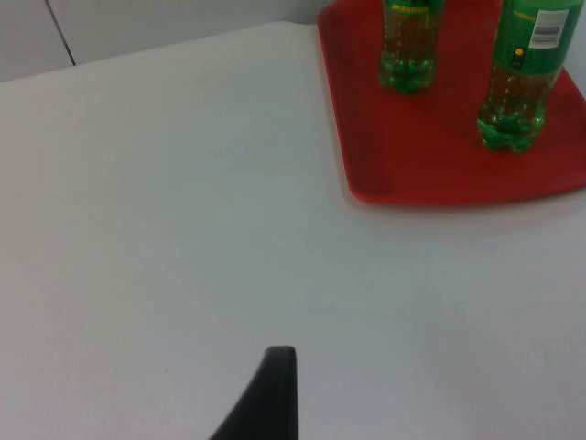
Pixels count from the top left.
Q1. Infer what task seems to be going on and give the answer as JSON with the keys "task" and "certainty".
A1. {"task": "possibly picking up bottles from the tray or placing them on it", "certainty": "low"}

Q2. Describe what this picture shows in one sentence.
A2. Two green plastic bottles, cut off by the top of the frame, stand on a red tray on a white surface, with a dark gripper tip at the bottom edge.

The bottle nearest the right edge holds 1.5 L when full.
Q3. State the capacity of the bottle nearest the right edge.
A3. 1.5 L

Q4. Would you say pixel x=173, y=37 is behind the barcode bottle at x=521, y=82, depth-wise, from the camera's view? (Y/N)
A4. Y

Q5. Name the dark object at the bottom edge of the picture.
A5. Gripper finger tip

